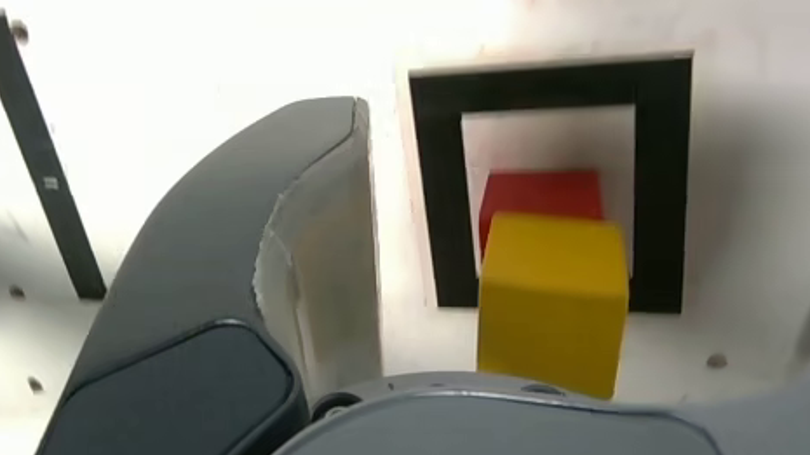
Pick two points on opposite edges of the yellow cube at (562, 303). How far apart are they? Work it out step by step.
Actual size ≈ 4.0 cm
Opposite edges: (479, 292), (626, 313)
Size in pixels = √((626 − 479)² + (313 − 292)²) = 148 px
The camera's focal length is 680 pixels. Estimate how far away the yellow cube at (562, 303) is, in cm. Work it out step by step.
Depth = focal length × actual size / size in pixels = 680 × 4.0 / 148 = 18.4 cm
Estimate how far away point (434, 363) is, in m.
0.311
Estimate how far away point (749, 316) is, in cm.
26.2
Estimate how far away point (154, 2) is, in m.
0.269
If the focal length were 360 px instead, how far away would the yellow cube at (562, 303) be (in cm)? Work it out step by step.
Depth = focal length × actual size / size in pixels = 360 × 4.0 / 148 = 9.7 cm
